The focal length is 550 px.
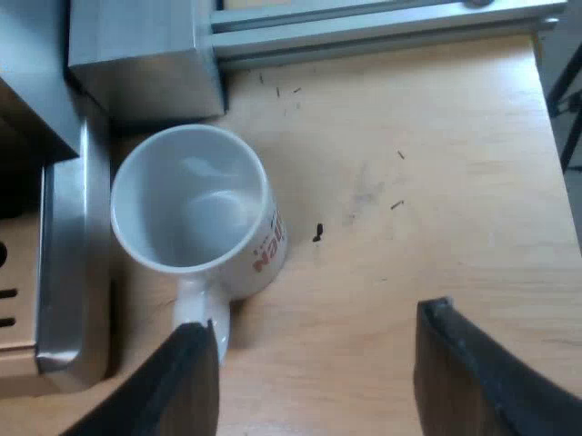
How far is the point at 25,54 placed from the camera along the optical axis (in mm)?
285

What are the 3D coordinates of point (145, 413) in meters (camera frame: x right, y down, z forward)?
(-0.022, 0.027, 0.080)

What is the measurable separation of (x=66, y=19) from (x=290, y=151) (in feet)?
0.526

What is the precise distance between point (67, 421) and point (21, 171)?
0.515ft

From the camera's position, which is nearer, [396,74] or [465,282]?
[465,282]

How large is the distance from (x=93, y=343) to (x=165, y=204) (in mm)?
91

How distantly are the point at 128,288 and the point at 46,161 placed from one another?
3.75 inches

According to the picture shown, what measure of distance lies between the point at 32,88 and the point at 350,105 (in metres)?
0.204

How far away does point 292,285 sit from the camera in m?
0.362

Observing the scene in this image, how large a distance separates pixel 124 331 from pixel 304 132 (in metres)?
0.181

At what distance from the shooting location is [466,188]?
0.371 meters

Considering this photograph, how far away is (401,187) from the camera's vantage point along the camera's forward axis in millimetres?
375

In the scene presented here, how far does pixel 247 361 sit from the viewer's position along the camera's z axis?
35.0 centimetres

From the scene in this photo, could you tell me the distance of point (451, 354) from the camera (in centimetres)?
9.4

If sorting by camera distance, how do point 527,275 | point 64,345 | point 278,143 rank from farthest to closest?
point 278,143, point 527,275, point 64,345

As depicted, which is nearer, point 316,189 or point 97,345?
point 97,345

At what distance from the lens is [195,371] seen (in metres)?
0.101

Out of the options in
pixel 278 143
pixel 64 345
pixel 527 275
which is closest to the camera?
pixel 64 345

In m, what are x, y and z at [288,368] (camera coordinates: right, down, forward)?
(-0.007, 0.088, 0.347)

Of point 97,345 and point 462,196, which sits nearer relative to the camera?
point 97,345

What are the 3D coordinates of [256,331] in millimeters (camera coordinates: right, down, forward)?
(-27, 67, 355)

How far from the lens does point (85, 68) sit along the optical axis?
33.2cm

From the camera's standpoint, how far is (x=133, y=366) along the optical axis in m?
0.355
